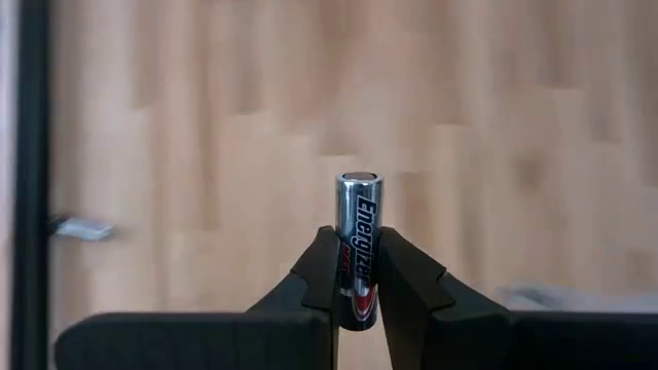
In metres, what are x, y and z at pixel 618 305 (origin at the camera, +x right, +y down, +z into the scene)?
(0.319, 0.130, 0.365)

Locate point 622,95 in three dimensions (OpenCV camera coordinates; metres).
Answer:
(0.338, -0.108, 0.381)

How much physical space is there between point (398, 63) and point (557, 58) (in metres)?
0.190

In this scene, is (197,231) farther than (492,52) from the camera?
No

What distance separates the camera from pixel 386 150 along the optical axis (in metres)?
0.334

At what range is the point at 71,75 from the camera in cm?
29.2

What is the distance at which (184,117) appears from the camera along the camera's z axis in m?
0.306

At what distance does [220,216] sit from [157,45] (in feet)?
0.552

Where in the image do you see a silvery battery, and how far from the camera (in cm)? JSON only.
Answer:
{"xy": [359, 220], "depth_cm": 9.3}

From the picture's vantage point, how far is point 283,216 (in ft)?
1.033

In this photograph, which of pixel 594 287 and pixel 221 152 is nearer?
pixel 221 152

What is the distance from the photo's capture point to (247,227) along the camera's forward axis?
1.014 feet

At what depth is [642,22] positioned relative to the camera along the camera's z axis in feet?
1.284

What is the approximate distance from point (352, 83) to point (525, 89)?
0.195 m

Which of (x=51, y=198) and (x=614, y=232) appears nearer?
(x=51, y=198)

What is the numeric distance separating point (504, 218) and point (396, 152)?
0.446 ft

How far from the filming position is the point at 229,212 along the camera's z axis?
307 millimetres

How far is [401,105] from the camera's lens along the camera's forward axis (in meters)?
0.339
